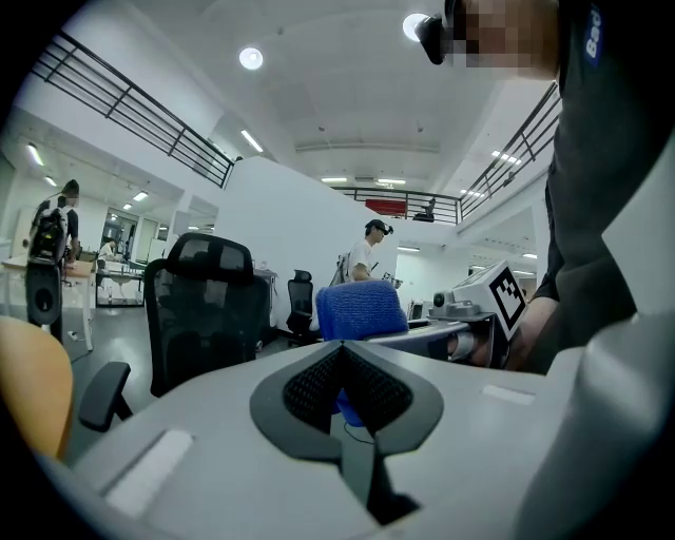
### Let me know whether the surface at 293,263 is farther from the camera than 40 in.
yes

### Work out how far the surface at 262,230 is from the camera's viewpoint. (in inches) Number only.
112.3

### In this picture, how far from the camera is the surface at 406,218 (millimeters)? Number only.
4077

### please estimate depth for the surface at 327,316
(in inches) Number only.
5.9

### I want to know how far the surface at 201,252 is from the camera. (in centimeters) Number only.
52.9

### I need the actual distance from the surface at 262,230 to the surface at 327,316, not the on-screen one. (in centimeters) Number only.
316.1

